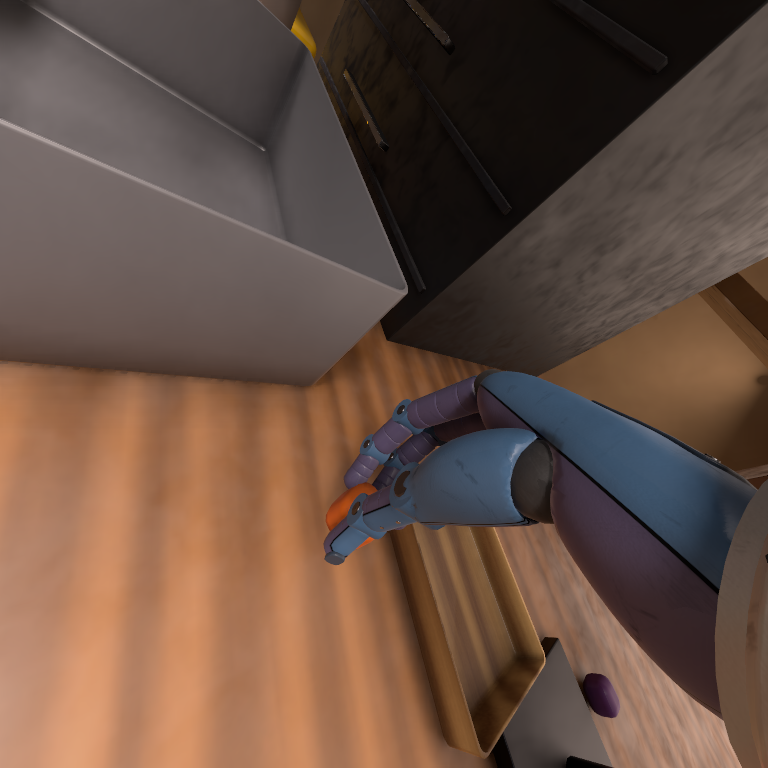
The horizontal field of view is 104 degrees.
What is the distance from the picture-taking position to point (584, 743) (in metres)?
0.295

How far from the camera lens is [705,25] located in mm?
223

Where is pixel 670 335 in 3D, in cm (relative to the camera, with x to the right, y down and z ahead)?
(113.3, -19.2, 117.1)

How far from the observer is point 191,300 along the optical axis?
0.171m

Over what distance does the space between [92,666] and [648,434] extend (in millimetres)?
250

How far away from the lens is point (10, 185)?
106 mm

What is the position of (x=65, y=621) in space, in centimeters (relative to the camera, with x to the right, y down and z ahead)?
(-15.6, 11.6, 14.5)

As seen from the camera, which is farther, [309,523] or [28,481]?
[309,523]

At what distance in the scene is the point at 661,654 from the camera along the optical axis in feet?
0.172

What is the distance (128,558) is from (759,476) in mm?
1131

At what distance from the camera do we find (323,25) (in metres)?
2.707

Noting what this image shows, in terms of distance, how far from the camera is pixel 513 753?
0.242 m

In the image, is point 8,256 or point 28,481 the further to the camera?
point 28,481

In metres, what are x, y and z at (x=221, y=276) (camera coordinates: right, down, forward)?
(-0.089, -0.059, 0.163)

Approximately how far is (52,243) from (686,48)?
43.9 cm

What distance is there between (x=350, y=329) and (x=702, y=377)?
1.484m

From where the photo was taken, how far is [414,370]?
18.24 inches

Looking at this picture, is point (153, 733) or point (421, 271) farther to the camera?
point (421, 271)

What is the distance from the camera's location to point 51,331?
0.163 m

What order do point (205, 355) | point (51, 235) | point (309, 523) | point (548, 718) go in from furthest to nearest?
point (548, 718) → point (309, 523) → point (205, 355) → point (51, 235)

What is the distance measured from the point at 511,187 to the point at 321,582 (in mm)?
425

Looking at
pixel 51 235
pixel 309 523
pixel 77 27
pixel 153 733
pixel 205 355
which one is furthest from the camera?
pixel 77 27

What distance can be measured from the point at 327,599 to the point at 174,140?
523mm
